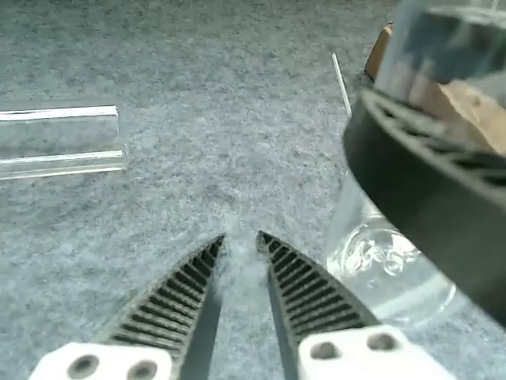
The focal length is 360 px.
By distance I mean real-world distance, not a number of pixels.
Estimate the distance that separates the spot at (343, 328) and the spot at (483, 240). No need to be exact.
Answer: 2 in
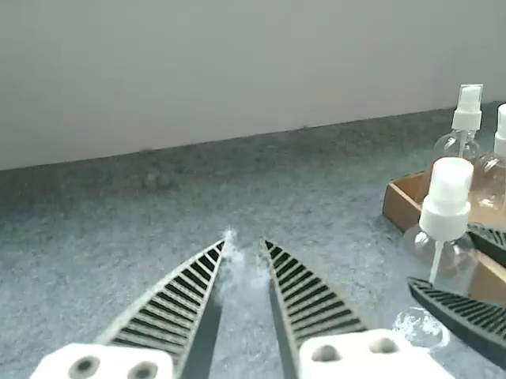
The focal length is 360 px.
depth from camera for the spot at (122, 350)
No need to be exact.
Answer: 3 in
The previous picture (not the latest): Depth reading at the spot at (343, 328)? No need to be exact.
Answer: 3 in
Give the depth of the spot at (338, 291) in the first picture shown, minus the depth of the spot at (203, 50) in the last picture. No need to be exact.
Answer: -14 in
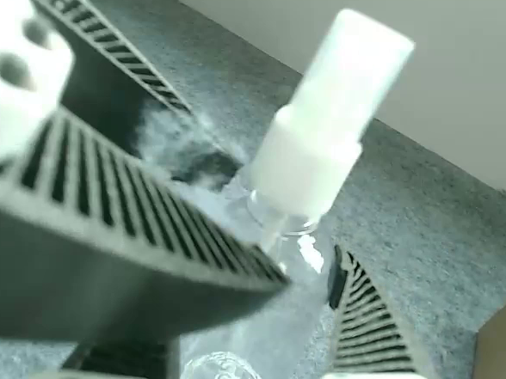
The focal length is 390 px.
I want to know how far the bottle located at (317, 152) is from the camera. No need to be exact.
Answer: 3 in
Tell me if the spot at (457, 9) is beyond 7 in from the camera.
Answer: Yes
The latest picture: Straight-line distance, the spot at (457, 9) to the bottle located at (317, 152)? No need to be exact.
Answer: 15 in
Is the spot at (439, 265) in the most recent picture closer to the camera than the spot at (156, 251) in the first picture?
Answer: No
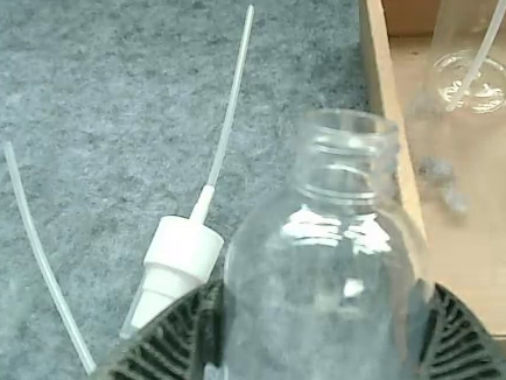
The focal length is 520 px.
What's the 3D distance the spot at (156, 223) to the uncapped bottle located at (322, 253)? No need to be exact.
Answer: 5 in
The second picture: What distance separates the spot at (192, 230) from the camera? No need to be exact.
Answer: 15 in
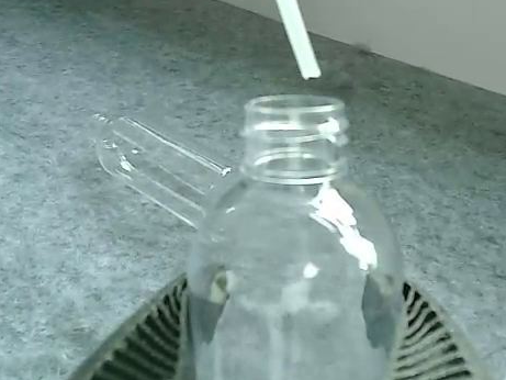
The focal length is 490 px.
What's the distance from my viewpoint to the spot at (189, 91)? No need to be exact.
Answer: 16 in
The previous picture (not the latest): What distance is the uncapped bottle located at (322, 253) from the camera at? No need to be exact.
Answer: 4 in
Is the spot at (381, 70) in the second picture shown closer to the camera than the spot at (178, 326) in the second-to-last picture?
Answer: No
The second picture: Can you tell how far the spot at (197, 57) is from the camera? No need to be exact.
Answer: 18 in
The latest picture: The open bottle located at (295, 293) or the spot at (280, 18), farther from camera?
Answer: The spot at (280, 18)
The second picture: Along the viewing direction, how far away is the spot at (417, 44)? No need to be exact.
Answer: 21 in
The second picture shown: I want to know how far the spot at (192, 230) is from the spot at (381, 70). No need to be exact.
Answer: 15 in
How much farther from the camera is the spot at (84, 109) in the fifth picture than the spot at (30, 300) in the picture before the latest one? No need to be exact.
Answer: 7 in
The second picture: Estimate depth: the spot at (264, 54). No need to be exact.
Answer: 19 in
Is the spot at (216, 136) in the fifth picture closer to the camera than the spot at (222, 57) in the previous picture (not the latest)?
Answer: No
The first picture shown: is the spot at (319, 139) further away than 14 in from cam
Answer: No
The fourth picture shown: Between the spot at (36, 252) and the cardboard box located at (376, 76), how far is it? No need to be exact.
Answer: 5 in
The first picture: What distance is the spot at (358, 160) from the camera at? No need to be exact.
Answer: 2 in
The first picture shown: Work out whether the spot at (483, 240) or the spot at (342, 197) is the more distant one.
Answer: The spot at (342, 197)
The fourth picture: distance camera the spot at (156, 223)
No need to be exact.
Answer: 8 in
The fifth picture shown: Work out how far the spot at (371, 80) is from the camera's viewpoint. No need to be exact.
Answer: 17 in
